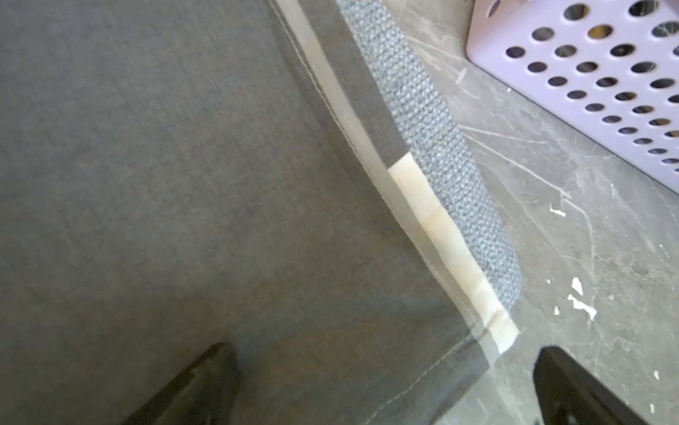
* **the point at 71,398 z distance from camera:** 3.4 inches
* **closest between the point at 434,181 and the point at 648,359:** the point at 434,181
* **distance from camera to the point at 521,351:** 5.7 inches
* **the point at 205,423 depth:** 3.5 inches
* **the point at 621,55 observed depth:** 4.6 inches
* **the point at 194,301 camera depth:** 3.8 inches
